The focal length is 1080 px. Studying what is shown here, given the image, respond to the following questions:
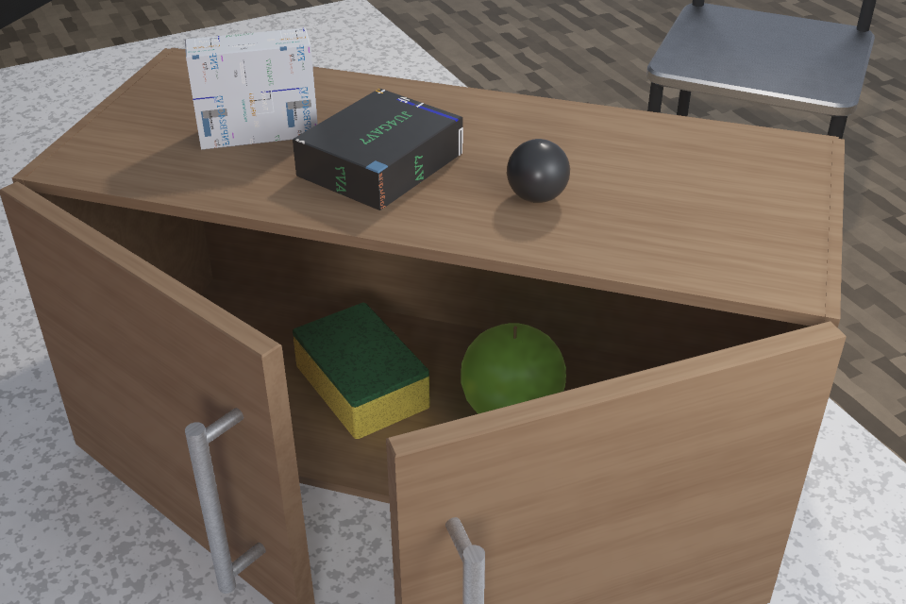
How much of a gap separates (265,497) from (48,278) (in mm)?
214

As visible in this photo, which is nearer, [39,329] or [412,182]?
[412,182]

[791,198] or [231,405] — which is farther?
[791,198]

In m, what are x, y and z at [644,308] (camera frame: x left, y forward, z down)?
(-0.156, 0.883, 0.005)

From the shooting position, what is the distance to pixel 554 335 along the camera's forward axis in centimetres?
92.8

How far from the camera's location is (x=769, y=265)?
63.3cm

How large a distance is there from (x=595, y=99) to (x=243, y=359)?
8.995 feet

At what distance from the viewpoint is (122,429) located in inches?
29.94

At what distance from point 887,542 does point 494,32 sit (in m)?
3.002

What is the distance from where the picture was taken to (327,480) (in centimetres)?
80.7

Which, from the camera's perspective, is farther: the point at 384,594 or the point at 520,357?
the point at 520,357

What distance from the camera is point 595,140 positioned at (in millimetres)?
750

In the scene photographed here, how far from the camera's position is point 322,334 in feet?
2.880

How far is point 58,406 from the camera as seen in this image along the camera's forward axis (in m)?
0.882

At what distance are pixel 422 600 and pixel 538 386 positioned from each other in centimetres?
25.4

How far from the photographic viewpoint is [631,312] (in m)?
0.890

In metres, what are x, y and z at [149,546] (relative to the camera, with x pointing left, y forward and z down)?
(0.215, 0.768, 0.173)

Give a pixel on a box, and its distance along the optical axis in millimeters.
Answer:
[378,147], 685 millimeters
